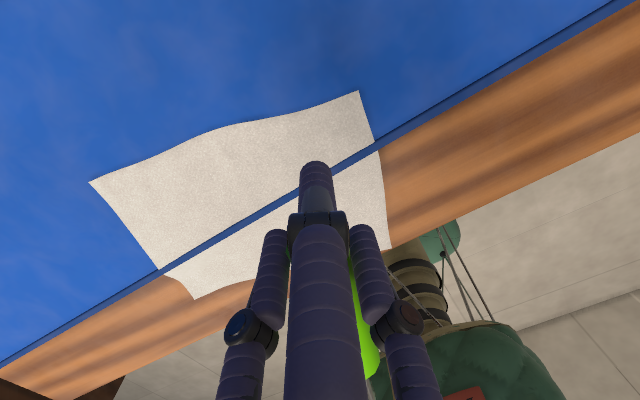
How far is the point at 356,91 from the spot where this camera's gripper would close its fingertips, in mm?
166

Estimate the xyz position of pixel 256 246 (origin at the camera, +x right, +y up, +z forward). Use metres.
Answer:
(-0.078, -0.057, 0.362)

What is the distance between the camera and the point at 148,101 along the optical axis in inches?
10.06

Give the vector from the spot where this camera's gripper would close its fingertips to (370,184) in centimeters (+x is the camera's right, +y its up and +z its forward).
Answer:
(5.5, 3.2, 18.8)

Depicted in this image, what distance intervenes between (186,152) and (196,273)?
0.18 metres

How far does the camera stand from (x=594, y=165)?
115.5cm

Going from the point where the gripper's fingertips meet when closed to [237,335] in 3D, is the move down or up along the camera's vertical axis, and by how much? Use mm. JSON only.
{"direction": "down", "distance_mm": 32}

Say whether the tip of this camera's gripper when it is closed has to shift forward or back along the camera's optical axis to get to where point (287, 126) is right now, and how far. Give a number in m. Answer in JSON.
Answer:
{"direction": "forward", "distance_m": 0.137}

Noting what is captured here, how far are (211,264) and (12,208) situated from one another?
20.8 centimetres

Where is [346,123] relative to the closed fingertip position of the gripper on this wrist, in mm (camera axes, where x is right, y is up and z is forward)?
(25, 84, 138)

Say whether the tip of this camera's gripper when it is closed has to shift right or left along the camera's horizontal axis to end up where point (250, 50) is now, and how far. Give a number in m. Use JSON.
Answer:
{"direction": "left", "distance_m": 0.055}

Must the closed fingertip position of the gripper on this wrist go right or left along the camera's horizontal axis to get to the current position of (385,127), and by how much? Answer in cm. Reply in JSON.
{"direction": "right", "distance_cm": 6.1}

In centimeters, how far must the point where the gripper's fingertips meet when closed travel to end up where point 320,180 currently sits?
3.1

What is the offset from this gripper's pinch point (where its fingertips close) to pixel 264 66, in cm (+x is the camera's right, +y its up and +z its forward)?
(-4.5, 12.4, 11.1)

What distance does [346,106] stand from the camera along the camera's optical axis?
0.26 metres

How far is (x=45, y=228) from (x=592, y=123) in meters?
0.58

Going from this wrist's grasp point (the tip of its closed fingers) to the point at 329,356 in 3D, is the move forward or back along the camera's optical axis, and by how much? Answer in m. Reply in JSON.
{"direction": "back", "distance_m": 0.084}

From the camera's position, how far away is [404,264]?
0.81 m

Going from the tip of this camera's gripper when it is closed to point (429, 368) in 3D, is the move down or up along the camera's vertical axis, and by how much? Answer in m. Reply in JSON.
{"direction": "down", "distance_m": 0.038}

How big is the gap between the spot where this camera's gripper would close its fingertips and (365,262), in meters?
0.02
